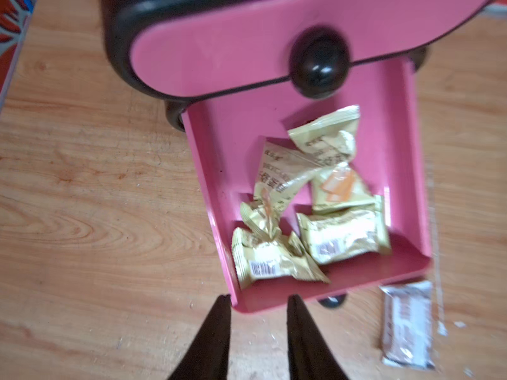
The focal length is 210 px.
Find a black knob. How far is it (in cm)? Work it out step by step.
Position in the image: (319, 64)
Opposite edges: (296, 39), (342, 85)
Size in pixels = √((342 − 296)² + (85 − 39)²) = 65 px
Physical size ≈ 3.2 cm
Depth = focal length × physical size / size in pixels = 210 × 3.2 / 65 = 10.3 cm
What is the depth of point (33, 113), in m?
0.276
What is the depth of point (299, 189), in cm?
18.9
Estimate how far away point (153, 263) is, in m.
0.245
